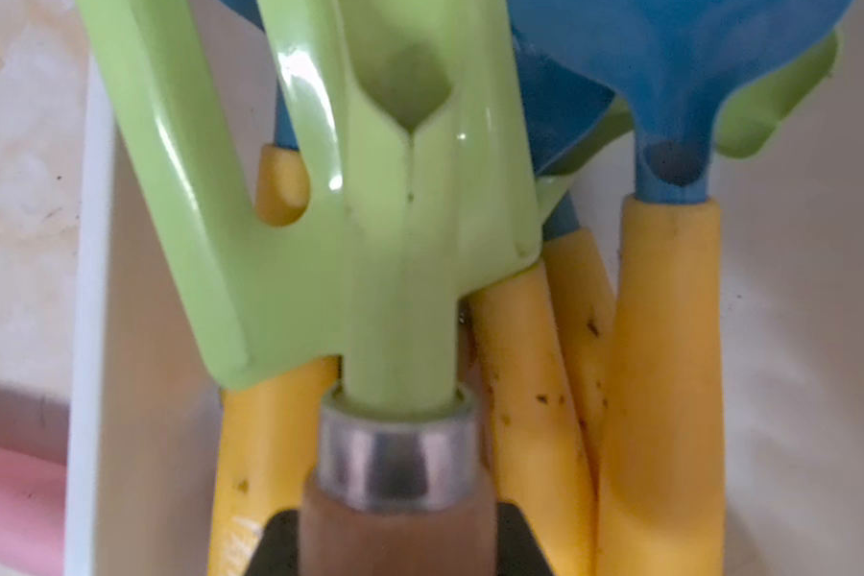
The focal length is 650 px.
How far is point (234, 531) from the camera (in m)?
0.13
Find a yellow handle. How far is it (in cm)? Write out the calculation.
Location: (660, 435)
Edge pixels: (602, 462), (723, 468)
Size in pixels = √((723 − 602)² + (468 − 462)²) = 121 px
Real size ≈ 2.2 cm
Depth = focal length × real size / size in pixels = 650 × 2.2 / 121 = 11.8 cm
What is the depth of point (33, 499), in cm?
16.1
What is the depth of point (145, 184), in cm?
11.2
